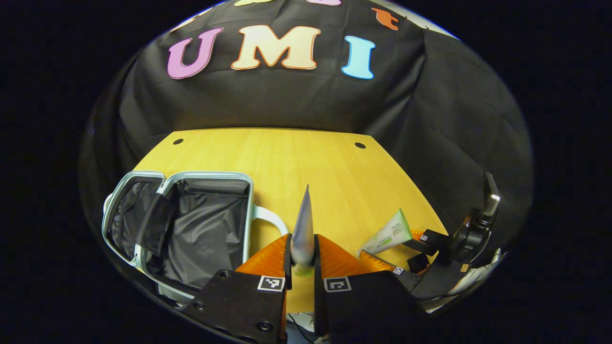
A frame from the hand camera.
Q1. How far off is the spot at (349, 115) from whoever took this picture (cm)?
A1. About 65.7 centimeters.

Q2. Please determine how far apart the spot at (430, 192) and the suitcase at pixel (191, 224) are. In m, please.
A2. About 1.124 meters.

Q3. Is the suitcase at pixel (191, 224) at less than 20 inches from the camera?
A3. Yes.

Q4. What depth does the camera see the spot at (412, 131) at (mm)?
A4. About 657 millimeters.

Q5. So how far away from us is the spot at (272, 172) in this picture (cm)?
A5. About 42.7 centimeters.

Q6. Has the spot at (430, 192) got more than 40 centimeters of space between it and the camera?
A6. Yes.

